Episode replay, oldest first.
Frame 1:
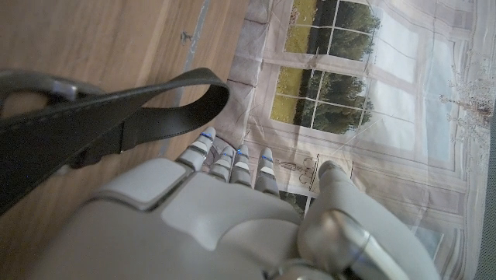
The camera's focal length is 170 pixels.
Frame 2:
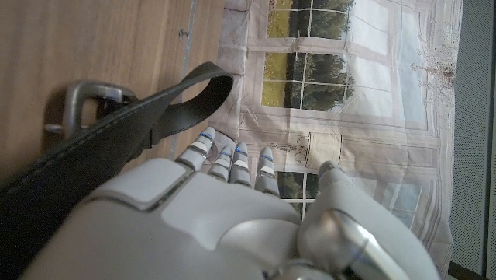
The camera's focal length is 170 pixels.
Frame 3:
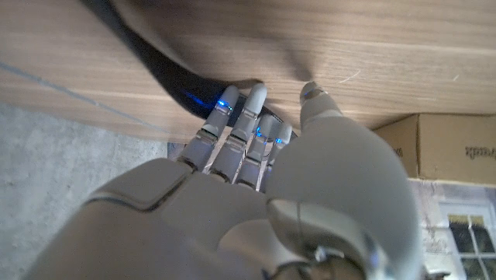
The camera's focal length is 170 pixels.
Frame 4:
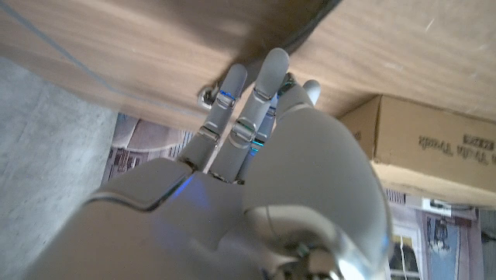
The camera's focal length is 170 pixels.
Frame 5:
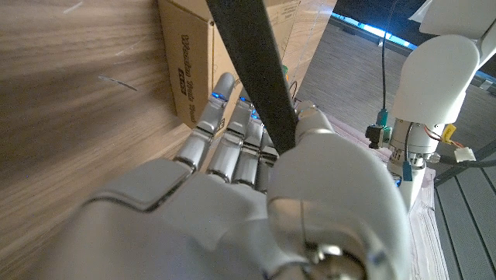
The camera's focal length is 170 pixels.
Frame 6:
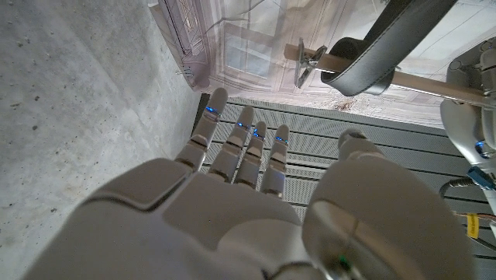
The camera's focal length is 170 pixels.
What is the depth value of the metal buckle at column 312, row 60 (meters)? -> 0.206
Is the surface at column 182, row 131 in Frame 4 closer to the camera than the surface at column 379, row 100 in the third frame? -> No.
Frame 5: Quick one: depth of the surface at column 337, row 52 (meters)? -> 1.106
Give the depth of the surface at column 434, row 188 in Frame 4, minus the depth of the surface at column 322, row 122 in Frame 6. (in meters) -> -1.456
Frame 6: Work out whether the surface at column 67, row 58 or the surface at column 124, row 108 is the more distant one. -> surface at column 124, row 108
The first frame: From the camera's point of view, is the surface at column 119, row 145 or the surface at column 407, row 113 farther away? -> surface at column 407, row 113
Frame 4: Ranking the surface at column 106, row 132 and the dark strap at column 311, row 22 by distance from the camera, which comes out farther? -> surface at column 106, row 132
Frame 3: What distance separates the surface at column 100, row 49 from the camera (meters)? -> 0.136
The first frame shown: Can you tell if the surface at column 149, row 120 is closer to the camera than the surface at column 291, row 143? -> Yes.
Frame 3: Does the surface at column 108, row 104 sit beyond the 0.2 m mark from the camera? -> Yes.
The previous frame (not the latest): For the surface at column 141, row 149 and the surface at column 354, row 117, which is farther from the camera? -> surface at column 354, row 117
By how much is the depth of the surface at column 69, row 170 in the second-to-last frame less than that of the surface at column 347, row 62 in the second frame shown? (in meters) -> 0.346
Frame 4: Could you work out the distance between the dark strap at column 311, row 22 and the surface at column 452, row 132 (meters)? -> 0.178
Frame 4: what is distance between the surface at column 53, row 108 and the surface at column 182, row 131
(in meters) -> 0.351
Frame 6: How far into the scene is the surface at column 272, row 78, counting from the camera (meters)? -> 0.650
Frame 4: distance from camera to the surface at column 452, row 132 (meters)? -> 0.171
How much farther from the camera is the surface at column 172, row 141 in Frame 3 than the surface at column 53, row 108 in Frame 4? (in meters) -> 0.195
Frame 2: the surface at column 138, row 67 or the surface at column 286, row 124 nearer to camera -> surface at column 138, row 67
